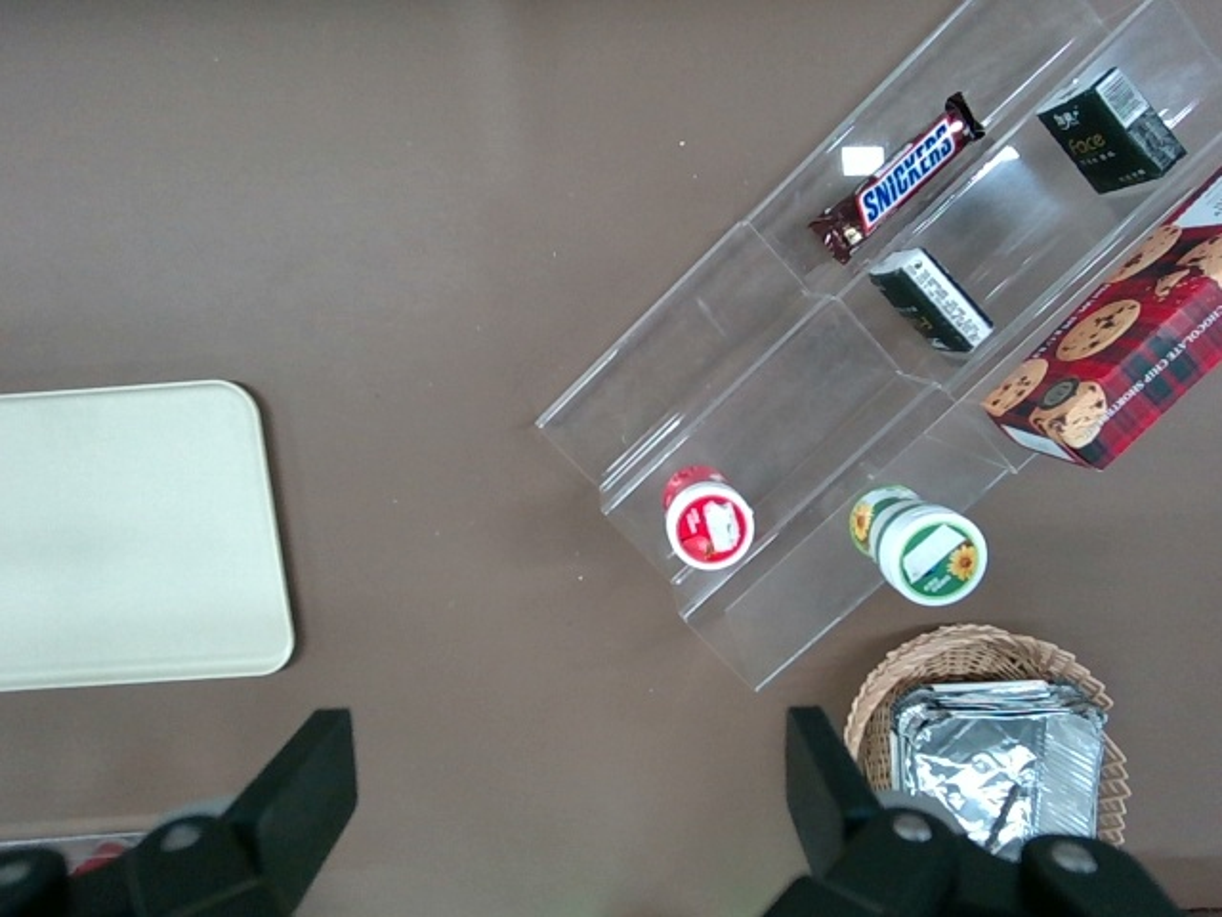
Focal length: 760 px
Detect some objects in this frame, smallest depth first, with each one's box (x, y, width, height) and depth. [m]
1. white green container: [850, 485, 137, 121]; 0.380 m
2. white red container: [663, 466, 91, 105]; 0.427 m
3. chocolate bar: [869, 248, 124, 105]; 0.456 m
4. chocolate bar: [810, 94, 175, 170]; 0.504 m
5. clear plastic tray: [538, 0, 684, 686]; 0.609 m
6. round wicker basket: [844, 625, 286, 221]; 0.631 m

